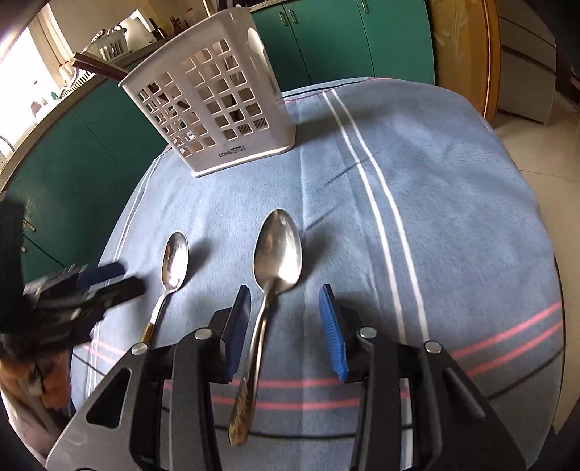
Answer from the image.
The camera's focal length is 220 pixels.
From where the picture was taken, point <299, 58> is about 1080 mm away.
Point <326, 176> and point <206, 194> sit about 129 mm from each other.
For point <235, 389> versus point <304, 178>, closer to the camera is point <235, 389>.
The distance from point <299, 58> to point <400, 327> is 1517 mm.
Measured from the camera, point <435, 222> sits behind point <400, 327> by 24 mm.
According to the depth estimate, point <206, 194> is 229 mm from the camera.
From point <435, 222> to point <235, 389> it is 172 mm.
